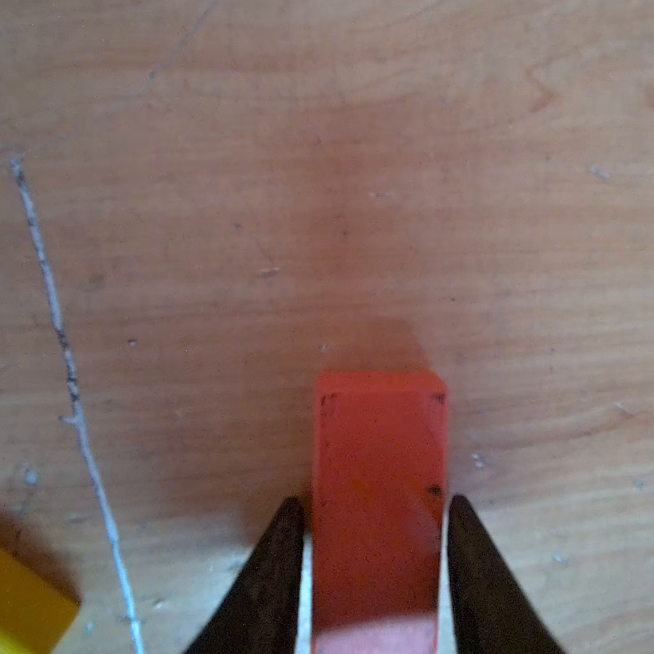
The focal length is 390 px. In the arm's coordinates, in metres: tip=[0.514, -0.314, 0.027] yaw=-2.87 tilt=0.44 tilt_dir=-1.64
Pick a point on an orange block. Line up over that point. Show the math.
Orange block: pixel (381, 414)
Where the gripper would land: (375, 516)
Offset right in the picture: about 0.000 m
Offset up in the picture: about 0.029 m
Picture right, in the arm's axes = (cos(yaw), sin(yaw)) = (cos(-2.87), sin(-2.87)) = (-0.963, -0.268)
Picture up, in the arm's axes = (-sin(yaw), cos(yaw)) = (0.268, -0.963)
Move = offset right * picture right + offset up * picture up = 0.000 * (-0.963, -0.268) + 0.029 * (0.268, -0.963) = (0.008, -0.028) m
New position = tip + move = (0.514, -0.314) + (0.008, -0.028) = (0.522, -0.342) m
Distance to move = sqrt(0.008^2 + (-0.028)^2) = 0.029 m
Lined up before the move (within 0.02 m)? 0.029 >= 0.02, so no
